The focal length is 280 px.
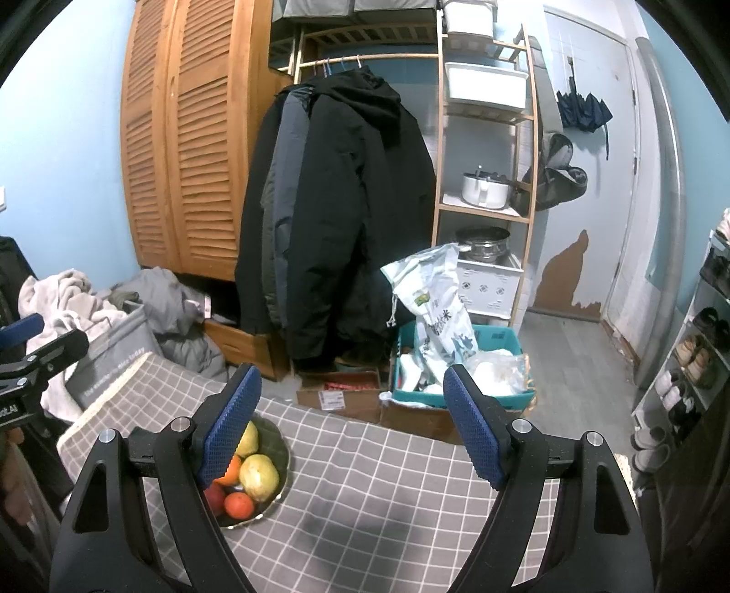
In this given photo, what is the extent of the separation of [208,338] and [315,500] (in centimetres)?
91.3

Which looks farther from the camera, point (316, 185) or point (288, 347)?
point (288, 347)

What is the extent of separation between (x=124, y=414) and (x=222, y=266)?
0.58 metres

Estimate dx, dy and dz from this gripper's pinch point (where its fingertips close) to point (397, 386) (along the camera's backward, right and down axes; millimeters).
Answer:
(-478, 99, 168)

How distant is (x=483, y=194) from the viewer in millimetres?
725

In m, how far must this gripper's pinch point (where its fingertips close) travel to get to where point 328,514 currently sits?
0.35

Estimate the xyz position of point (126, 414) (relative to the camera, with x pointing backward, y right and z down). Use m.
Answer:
(-0.444, -0.518, 0.272)

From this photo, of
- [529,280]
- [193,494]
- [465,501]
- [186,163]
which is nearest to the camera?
[193,494]

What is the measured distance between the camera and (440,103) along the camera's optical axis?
2.127 feet

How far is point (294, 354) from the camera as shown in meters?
0.73

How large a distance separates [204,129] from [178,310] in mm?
613

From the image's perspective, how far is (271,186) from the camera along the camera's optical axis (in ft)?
2.11

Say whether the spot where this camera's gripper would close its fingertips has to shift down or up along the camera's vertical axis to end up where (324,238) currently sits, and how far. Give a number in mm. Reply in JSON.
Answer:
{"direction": "up", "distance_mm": 164}

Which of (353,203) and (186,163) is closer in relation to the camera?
(353,203)

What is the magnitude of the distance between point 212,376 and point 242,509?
805mm

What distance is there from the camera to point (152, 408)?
48.3cm

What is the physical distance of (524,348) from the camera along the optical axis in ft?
4.10

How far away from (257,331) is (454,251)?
0.60 m

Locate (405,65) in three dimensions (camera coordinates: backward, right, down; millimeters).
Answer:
(-805, 202, -888)

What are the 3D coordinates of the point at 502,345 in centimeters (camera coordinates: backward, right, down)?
(-76.2, 45.5, 15.4)

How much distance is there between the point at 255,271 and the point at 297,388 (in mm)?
533

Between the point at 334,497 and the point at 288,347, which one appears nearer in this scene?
the point at 334,497

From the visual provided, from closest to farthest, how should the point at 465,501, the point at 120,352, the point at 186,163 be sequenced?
the point at 465,501 < the point at 120,352 < the point at 186,163

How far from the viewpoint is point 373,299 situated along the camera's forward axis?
2.363ft

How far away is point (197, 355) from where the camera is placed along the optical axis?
0.96 meters

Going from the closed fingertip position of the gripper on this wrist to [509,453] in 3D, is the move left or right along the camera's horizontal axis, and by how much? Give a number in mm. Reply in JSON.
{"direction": "right", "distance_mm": 44}

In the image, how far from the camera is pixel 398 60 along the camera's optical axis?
2.626 feet
